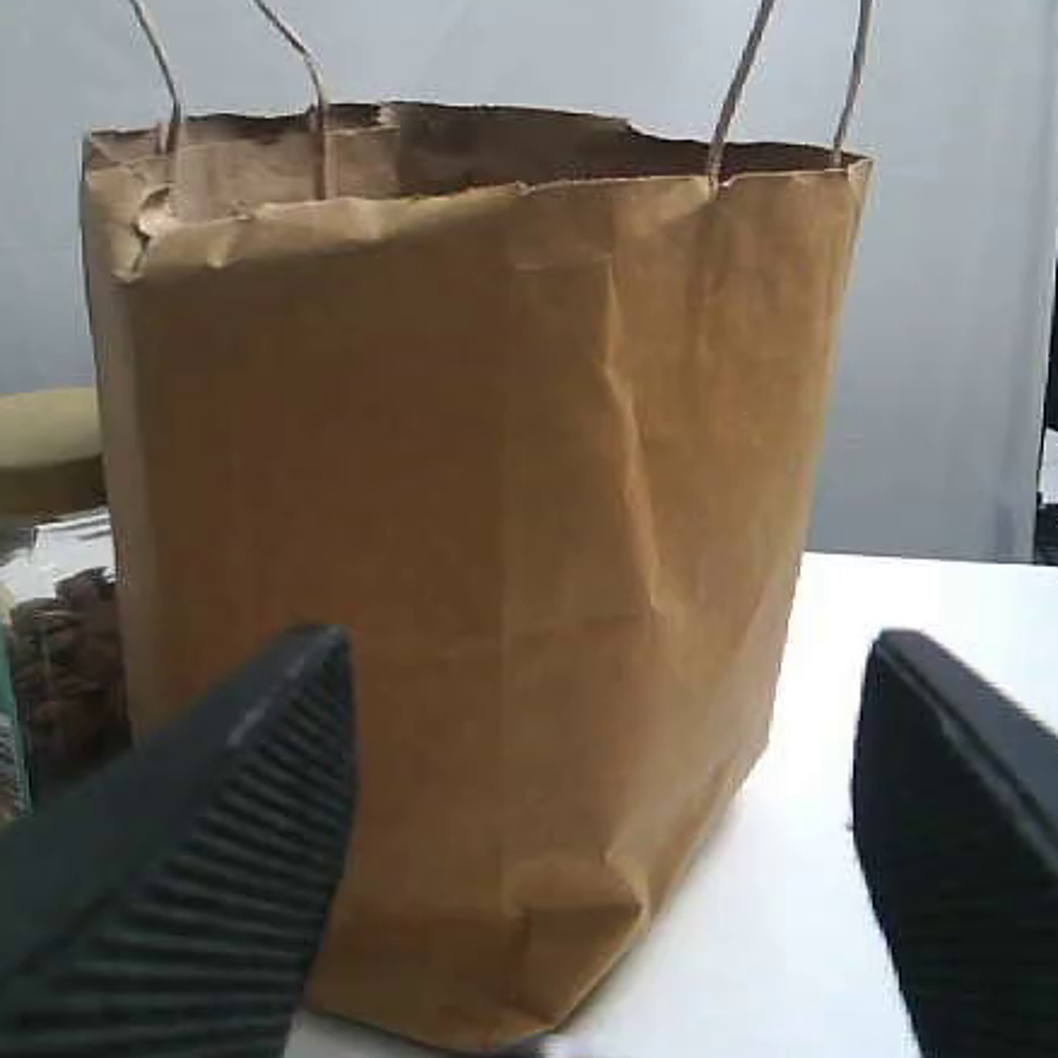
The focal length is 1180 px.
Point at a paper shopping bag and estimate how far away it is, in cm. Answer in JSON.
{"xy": [475, 538], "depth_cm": 29.6}
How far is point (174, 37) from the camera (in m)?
0.924
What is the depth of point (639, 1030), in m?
0.368
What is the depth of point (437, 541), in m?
0.297
